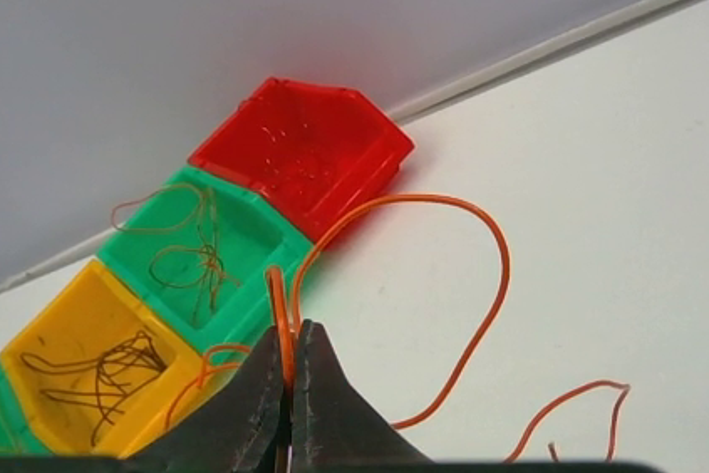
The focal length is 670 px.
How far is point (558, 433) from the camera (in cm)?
35.2
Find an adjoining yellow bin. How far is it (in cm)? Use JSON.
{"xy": [99, 369], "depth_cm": 59.7}
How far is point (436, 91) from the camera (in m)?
0.624
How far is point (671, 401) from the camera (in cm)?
33.3
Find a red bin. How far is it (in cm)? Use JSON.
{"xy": [310, 146], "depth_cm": 65.1}
